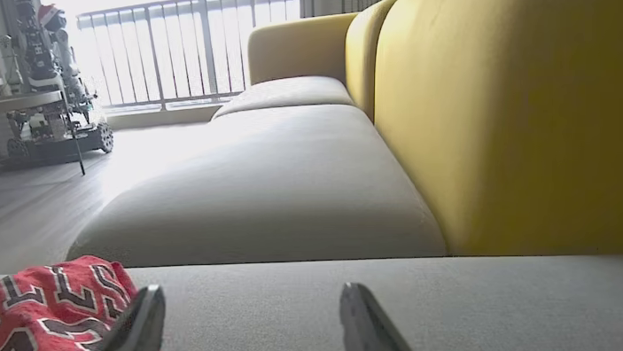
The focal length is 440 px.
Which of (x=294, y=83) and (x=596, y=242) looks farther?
(x=294, y=83)

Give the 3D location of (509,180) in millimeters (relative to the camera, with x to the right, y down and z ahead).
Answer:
(216, 7, 523)

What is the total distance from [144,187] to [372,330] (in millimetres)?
736

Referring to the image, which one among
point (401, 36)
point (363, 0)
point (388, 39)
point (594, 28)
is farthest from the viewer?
point (363, 0)

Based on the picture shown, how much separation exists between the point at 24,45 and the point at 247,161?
7.455ft

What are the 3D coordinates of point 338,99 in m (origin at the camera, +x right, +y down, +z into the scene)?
(0.094, -0.271, 1.675)

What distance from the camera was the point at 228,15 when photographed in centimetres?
340.3

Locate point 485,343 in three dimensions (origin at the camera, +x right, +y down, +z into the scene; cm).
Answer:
(11.0, 10.8, 28.9)

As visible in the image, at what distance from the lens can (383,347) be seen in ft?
0.27

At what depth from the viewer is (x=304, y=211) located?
623mm

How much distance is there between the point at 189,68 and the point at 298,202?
10.331 ft

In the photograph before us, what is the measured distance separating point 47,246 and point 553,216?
57.34 inches

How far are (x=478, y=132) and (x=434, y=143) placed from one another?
16.4 centimetres

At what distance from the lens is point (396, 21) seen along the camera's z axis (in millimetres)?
1160

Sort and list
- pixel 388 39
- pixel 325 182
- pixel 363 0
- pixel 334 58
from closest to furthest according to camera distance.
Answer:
1. pixel 325 182
2. pixel 388 39
3. pixel 334 58
4. pixel 363 0

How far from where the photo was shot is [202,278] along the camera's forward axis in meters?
0.38

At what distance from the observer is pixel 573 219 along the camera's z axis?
51.2 cm

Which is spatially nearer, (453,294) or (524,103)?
(453,294)

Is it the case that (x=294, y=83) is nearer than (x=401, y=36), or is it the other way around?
(x=401, y=36)

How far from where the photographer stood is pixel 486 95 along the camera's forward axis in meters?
0.53

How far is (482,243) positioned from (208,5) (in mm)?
3277

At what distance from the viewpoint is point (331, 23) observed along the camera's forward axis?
2.49 m

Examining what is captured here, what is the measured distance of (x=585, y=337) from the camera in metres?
0.29
